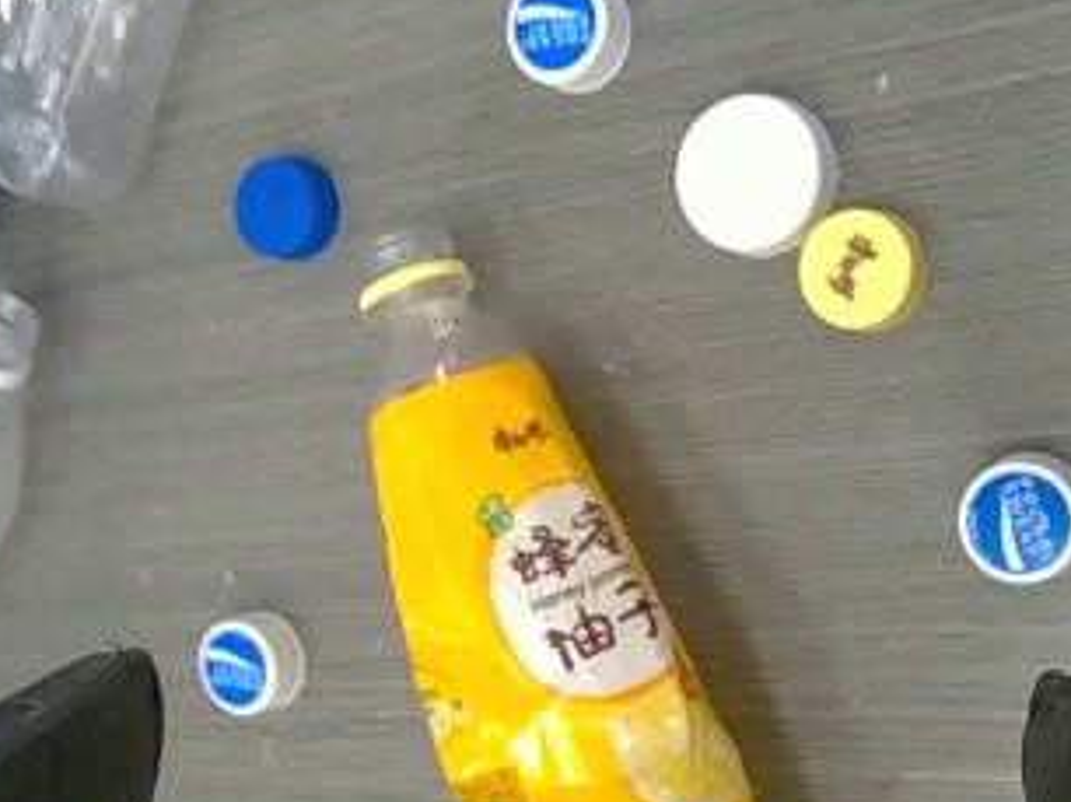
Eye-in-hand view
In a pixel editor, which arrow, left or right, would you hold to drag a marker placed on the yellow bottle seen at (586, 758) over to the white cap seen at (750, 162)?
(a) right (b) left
a
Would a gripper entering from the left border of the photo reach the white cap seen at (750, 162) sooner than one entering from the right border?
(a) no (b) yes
a
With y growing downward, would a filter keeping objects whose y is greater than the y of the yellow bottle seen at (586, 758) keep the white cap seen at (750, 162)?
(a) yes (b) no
b
